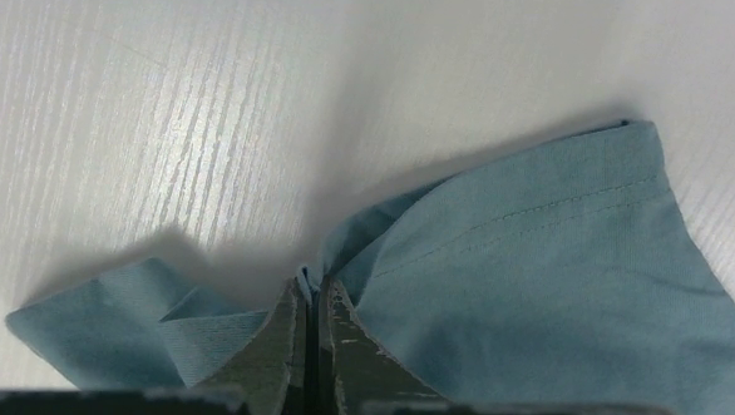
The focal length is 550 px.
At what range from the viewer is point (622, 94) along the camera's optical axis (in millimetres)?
162

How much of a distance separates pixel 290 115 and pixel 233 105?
1.6cm

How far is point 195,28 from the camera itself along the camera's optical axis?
0.485 feet

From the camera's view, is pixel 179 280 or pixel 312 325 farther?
pixel 179 280

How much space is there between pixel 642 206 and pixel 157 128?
14.4cm

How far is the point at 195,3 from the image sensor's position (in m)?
0.146

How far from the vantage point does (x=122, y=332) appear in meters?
0.165

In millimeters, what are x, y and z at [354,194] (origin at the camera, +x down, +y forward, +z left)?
(-4, 165, 4)

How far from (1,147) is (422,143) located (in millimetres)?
125

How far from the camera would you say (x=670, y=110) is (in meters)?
0.164

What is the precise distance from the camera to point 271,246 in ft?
0.550

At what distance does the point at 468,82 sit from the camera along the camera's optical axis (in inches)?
6.21

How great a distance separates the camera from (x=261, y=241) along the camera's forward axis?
0.167 metres

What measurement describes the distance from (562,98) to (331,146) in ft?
0.221

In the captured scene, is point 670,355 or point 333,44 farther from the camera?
point 670,355

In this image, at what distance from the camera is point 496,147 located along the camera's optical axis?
0.164 meters

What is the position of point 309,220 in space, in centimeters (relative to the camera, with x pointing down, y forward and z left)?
(0.4, 16.6, 1.8)

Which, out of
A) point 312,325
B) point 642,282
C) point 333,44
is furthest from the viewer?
point 642,282

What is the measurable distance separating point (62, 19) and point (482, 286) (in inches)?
5.68

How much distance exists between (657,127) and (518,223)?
48mm

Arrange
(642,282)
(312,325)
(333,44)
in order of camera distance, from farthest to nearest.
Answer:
(642,282)
(333,44)
(312,325)

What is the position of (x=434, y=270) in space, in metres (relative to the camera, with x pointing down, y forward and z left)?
(0.019, 0.168, -0.020)
